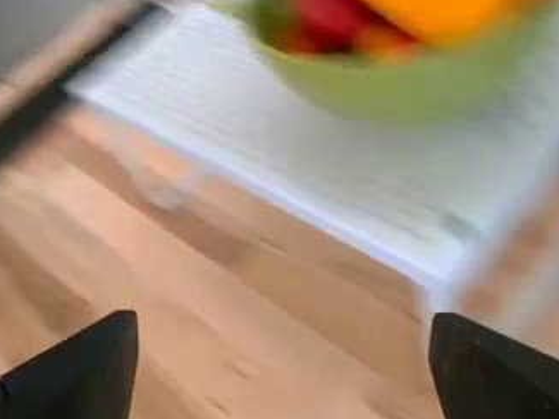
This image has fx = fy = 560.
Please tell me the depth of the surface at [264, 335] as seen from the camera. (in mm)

394 millimetres.

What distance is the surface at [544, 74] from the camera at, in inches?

11.4 inches.

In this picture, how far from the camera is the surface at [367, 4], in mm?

223 millimetres.

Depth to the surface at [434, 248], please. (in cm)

23.8 centimetres.

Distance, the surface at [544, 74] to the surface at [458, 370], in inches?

9.3 inches.

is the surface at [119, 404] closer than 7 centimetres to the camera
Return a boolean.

False

